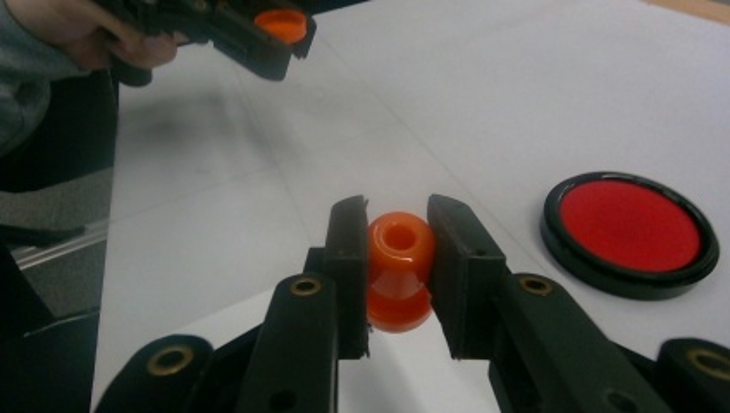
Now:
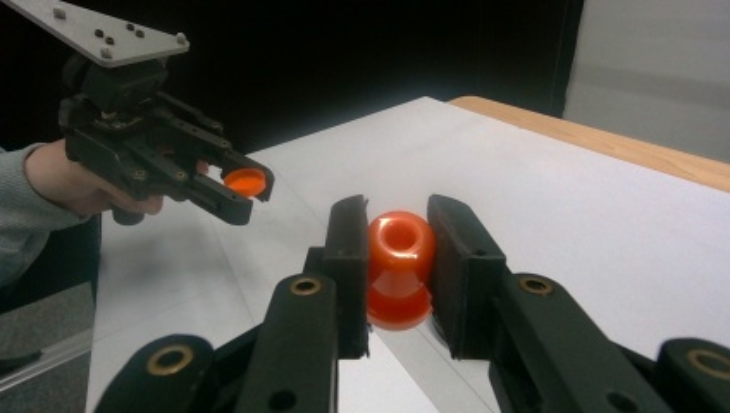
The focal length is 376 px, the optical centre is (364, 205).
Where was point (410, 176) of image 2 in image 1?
[500, 55]
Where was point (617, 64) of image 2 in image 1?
out of view
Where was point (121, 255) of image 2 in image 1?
[141, 125]
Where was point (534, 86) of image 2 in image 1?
out of view
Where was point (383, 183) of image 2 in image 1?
[463, 61]
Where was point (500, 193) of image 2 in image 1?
[627, 83]
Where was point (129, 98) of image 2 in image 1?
out of view
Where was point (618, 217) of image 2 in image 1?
out of view
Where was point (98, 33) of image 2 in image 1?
out of view
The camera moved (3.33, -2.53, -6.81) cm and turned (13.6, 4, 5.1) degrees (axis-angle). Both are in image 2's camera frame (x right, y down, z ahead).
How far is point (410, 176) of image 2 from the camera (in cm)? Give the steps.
Same point in image 1: (500, 55)
Lens distortion: small
Corrected for the turn = (500, 55) rotated by (-13.6, -4, -5.1) degrees = (454, 144)
Shift in x = 454 - 410 = 44 px
Pixels from centre = 454 - 364 = 90 px
Depth = (focal length * move right - pixels from centre * move ahead) / shift = (376 * 3.33 - 90 * (-6.81)) / 44 = (1252.08 - (-612.9)) / 44 = 1864.98 / 44 = 42.4 cm
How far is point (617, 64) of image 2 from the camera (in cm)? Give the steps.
Same point in image 1: out of view, so can't triangulate
Estimated depth ≈ 141.4 cm
